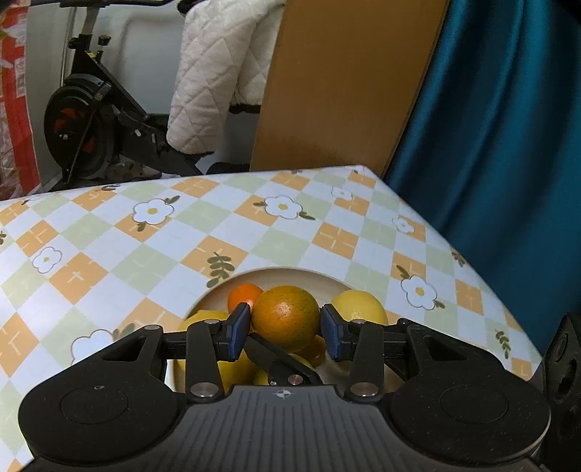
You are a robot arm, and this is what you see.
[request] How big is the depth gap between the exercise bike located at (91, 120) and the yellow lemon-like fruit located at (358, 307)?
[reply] about 23.1 inches
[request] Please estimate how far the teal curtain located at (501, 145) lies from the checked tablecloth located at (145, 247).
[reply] about 24.1 inches
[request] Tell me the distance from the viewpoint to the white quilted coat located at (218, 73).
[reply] about 22.3 inches
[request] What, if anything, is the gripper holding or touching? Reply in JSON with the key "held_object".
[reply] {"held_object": "round orange fruit"}
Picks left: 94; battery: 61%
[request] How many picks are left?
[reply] There are 94 picks left.
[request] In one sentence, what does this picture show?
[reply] A black two-fingered gripper reaches over a bowl of fruit on a table with a checked, floral cloth, with an exercise bike and a teal curtain in the background.
